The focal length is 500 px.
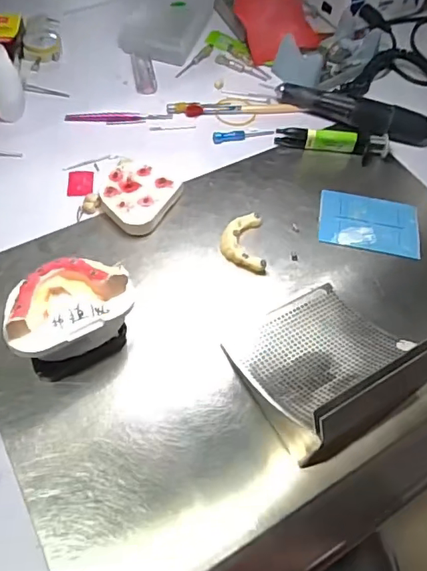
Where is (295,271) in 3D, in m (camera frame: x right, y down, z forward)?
(0.064, -0.011, 0.389)

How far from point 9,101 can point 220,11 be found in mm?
265

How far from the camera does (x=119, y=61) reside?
1.703ft

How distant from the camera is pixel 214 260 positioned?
39.4cm

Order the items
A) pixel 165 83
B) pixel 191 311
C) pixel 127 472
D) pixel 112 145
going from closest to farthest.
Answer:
pixel 127 472 < pixel 191 311 < pixel 112 145 < pixel 165 83

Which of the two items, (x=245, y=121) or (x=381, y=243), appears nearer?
(x=381, y=243)

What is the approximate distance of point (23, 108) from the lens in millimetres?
463

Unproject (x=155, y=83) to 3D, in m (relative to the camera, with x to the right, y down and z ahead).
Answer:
(-0.057, -0.199, 0.491)

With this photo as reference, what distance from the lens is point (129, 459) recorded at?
311 millimetres

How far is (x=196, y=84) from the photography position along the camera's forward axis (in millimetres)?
505

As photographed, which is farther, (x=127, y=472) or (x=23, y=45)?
(x=23, y=45)

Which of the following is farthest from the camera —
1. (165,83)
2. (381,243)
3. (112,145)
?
(165,83)

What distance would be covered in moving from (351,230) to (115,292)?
0.21 m

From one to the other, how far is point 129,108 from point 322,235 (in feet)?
0.74

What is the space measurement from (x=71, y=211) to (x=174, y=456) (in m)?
0.21

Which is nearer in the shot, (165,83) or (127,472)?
(127,472)

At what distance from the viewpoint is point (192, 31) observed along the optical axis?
21.28 inches

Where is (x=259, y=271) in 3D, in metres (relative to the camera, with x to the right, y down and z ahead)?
(0.036, -0.011, 0.386)

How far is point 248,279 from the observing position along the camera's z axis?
1.261ft

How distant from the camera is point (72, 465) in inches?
12.03

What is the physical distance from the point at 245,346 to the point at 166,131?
230mm

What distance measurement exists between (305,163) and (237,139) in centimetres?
6.7

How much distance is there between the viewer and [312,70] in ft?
1.61
